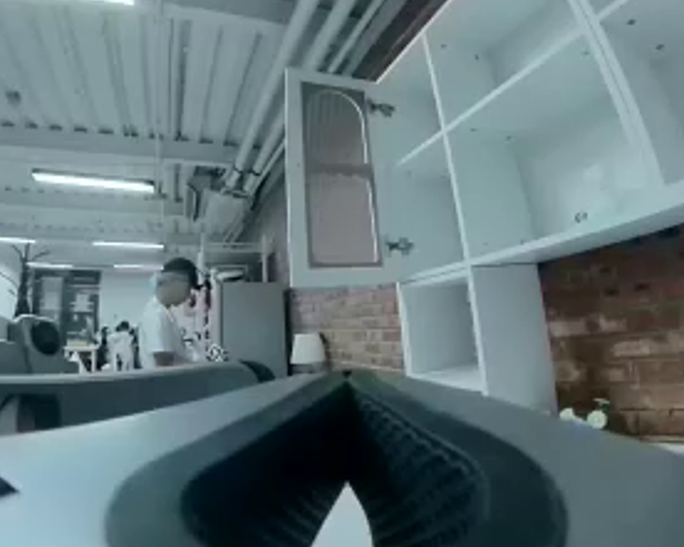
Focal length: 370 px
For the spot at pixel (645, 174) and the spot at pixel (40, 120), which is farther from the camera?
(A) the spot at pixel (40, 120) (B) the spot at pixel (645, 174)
(A)

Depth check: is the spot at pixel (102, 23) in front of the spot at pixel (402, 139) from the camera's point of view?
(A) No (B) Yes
(A)

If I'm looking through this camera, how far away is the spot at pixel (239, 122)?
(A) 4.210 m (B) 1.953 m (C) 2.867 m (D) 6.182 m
(C)

